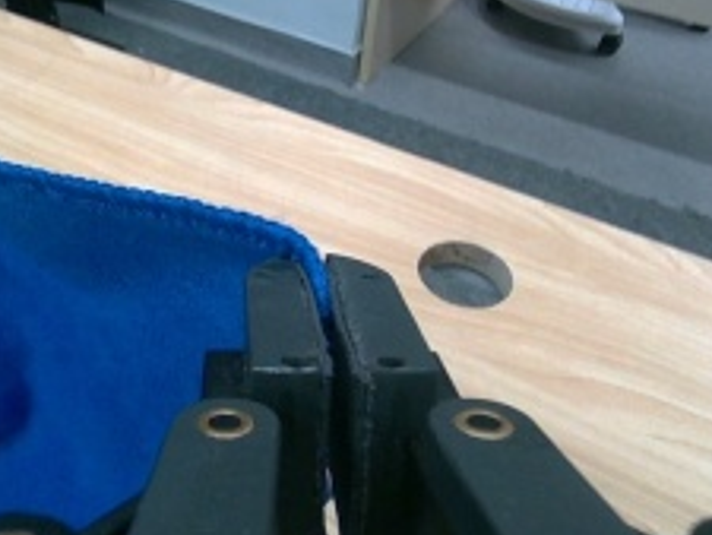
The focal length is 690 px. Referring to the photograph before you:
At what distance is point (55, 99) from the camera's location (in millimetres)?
456

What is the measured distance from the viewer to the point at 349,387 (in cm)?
7.9

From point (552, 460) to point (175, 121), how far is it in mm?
426

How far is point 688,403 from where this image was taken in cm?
33.8

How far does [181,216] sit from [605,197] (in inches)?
54.95

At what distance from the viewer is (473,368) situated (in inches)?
13.21

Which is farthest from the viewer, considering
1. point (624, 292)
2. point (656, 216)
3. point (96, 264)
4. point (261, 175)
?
point (656, 216)

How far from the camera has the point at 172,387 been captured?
0.562ft

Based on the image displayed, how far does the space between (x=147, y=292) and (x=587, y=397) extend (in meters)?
0.239

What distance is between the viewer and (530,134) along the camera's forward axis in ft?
5.076

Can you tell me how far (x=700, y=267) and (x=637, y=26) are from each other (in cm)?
179.1

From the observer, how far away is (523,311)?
14.39 inches

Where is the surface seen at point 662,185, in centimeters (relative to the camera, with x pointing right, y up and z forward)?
(59.8, 16.3, 146.7)

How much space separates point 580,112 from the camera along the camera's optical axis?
1638 millimetres

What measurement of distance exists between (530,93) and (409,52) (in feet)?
1.025

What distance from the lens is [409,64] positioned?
171.9 centimetres

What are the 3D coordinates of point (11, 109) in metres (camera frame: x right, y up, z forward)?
(-0.237, 0.109, 0.443)

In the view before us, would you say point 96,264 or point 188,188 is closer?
point 96,264

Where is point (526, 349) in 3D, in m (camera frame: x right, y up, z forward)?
(0.081, -0.040, 0.349)

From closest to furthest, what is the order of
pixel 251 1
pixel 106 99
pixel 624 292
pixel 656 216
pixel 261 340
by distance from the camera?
pixel 261 340 → pixel 624 292 → pixel 106 99 → pixel 656 216 → pixel 251 1

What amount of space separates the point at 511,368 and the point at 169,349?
21.1 cm

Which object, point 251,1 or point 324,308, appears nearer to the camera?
point 324,308

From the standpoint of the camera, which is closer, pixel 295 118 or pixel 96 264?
pixel 96 264
